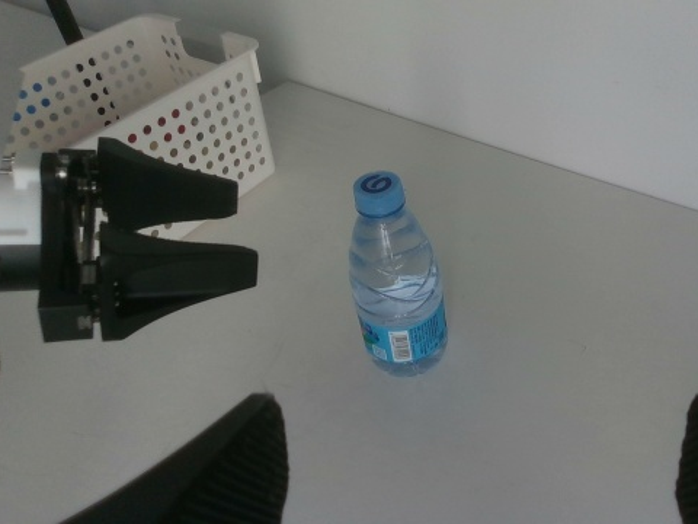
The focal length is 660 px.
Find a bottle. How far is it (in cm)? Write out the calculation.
Position in the image: (394, 267)
Endpoints: (350, 282), (436, 265)
Span in the image = sqrt((436 - 350)**2 + (282 - 265)**2) = 88 px
True span ~ 5.9 cm
Distance = focal length * true span / span in the image = 660 * 5.9 / 88 = 44.3 cm
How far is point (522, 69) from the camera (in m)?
0.652
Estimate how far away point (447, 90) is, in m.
0.732
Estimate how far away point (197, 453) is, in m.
0.093
